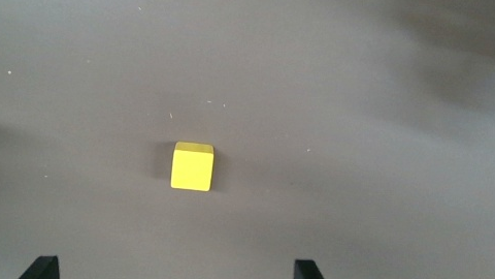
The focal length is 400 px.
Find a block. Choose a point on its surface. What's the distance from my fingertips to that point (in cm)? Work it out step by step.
Where the fingertips would meet: at (180, 269), depth ~ 16.4 cm
Block: at (191, 166), depth ~ 50.0 cm
Ahead = object depth - fingertip depth = 50.0 - 16.4 = 33.6 cm
Right of the fingertips ~ -0.9 cm
Down from the fingertips ~ -0.6 cm
Distance = sqrt(ahead**2 + right**2 + down**2) = sqrt(33.6**2 + (-0.9)**2 + (-0.6)**2) = 33.6 cm
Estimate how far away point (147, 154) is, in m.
0.55
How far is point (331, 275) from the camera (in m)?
0.58
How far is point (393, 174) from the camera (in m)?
0.56
